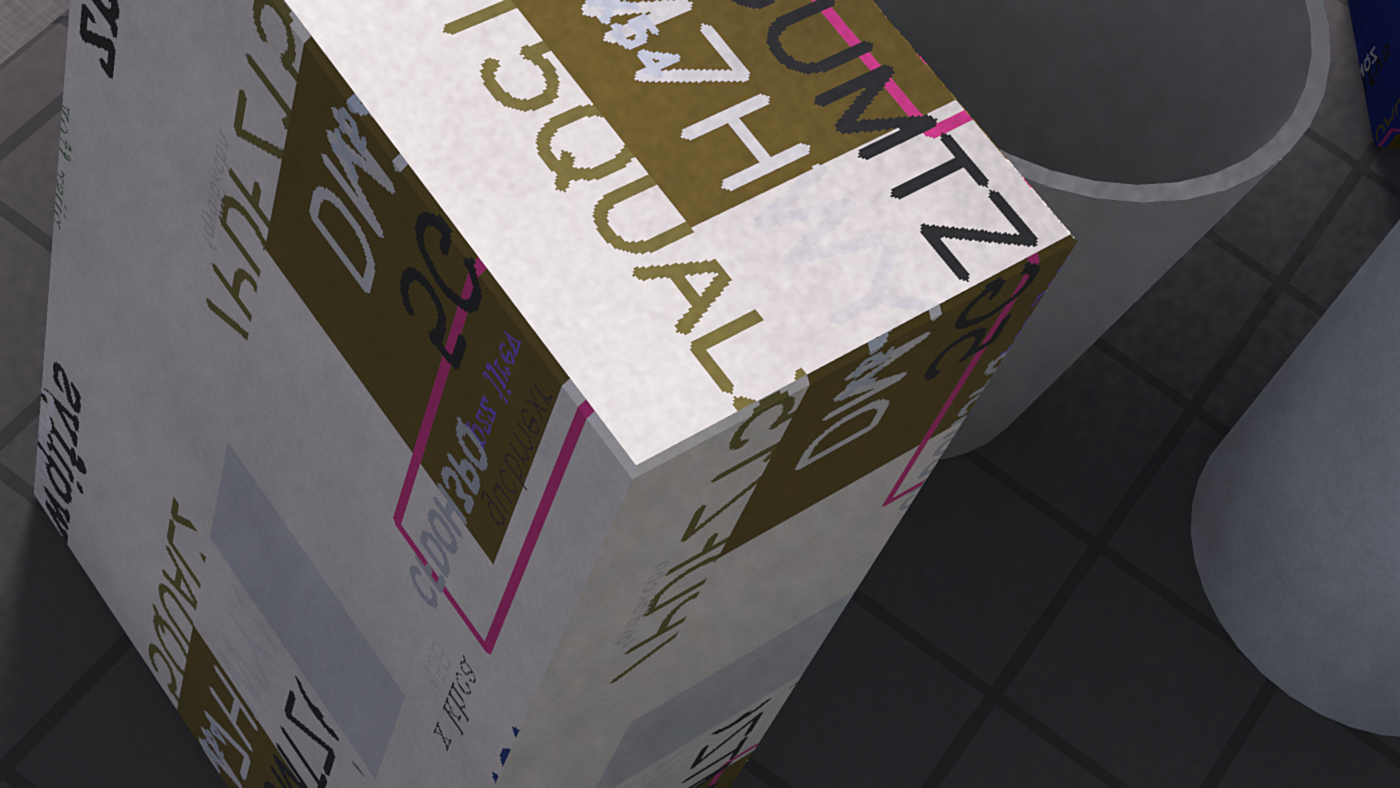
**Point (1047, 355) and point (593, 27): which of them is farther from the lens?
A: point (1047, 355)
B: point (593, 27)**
A

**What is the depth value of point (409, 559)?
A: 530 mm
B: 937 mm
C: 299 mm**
C

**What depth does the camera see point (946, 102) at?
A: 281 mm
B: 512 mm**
A

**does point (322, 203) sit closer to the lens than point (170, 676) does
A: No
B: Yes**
B

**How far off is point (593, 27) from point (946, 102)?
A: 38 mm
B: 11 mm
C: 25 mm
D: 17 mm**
A

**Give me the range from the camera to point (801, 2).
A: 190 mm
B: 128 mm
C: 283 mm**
C

